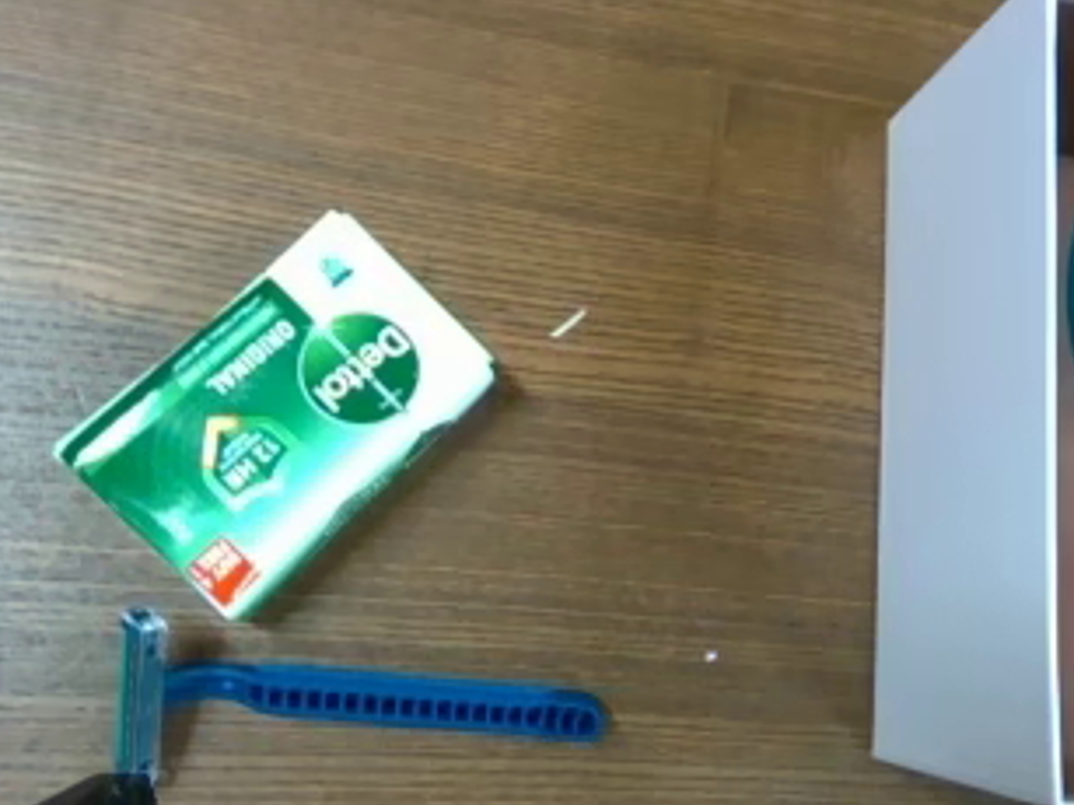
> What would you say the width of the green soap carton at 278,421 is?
Somewhere near 5.5 centimeters.
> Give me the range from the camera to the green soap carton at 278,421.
It's about 26.3 centimeters away.
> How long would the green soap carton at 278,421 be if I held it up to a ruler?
I'd guess 8.4 centimeters.
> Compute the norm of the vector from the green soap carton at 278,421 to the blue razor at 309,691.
Straight line: 6.7 centimeters.
